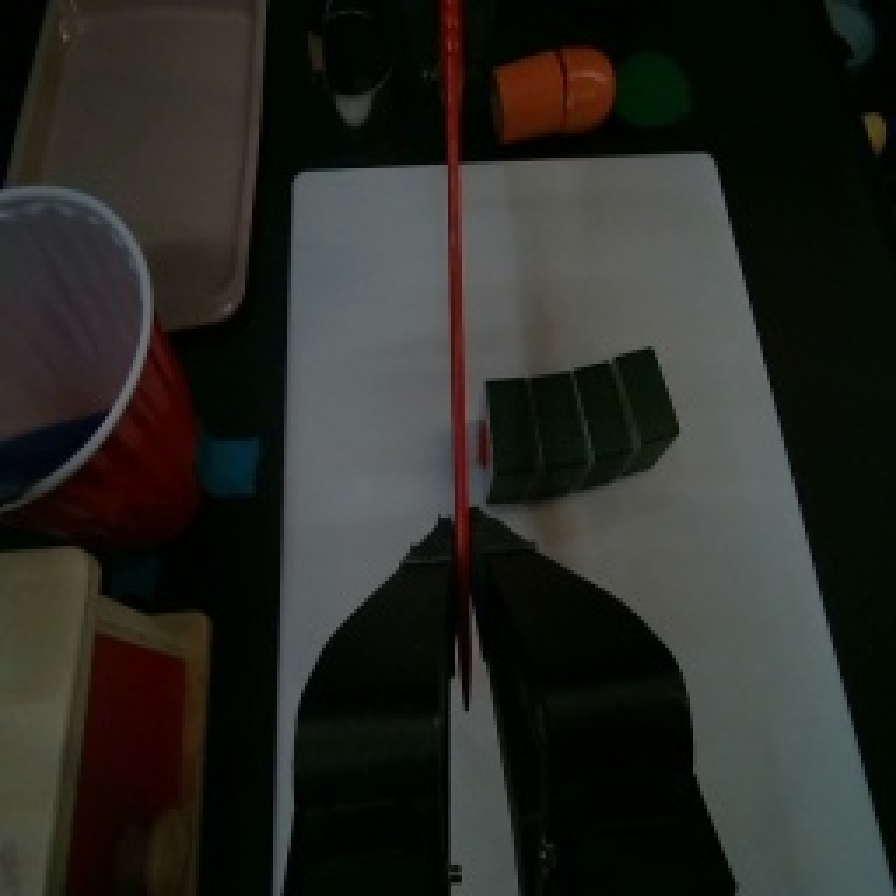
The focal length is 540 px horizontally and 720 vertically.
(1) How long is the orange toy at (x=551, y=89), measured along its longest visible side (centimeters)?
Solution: 7.3 cm
